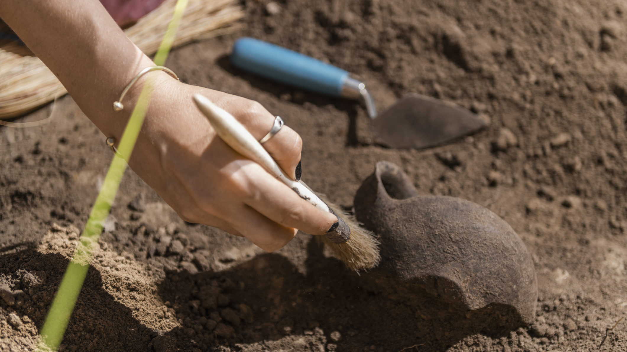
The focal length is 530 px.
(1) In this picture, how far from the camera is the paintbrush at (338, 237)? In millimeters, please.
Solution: 385
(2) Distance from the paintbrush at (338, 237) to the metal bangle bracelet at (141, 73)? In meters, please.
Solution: 0.18
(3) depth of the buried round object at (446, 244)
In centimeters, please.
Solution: 39
